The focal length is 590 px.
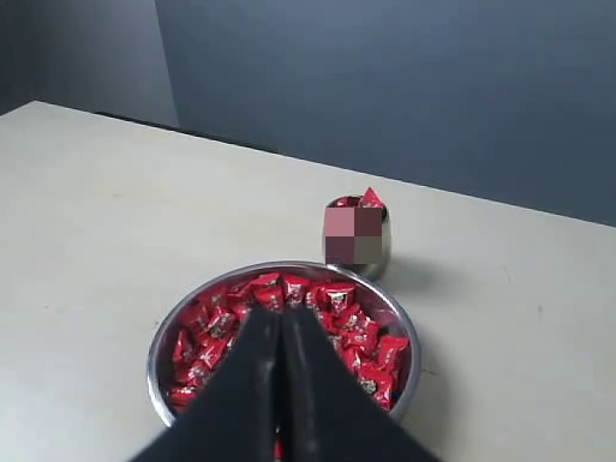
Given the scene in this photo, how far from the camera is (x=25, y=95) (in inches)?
67.76

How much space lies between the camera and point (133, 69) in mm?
1403

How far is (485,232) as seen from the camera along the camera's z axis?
27.65 inches

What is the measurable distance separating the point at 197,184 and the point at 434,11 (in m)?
0.448

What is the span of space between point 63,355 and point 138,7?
94.6 cm

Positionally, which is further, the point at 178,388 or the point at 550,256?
the point at 550,256

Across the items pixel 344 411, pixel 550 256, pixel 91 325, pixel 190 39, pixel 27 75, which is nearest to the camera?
pixel 344 411

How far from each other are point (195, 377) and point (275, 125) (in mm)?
748

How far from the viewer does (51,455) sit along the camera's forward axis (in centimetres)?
48.6

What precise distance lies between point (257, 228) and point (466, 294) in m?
0.259

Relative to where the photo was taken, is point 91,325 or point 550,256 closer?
point 91,325

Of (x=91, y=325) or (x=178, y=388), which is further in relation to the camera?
(x=91, y=325)

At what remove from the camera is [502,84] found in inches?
35.91

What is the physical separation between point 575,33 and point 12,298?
798mm

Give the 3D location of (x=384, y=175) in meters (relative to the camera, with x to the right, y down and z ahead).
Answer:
(0.144, -0.104, 1.109)

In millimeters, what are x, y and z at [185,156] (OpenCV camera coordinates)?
(-188, -114, 897)

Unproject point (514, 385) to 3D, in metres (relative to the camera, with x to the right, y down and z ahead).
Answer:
(0.175, 0.131, 0.525)

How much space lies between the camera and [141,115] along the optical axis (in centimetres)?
148.5

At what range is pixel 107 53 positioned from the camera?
1.431m

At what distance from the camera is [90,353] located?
0.574m

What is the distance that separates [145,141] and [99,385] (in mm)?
504

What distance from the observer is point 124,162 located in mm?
890

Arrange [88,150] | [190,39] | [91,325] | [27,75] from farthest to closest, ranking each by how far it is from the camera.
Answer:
[27,75] > [190,39] > [88,150] > [91,325]
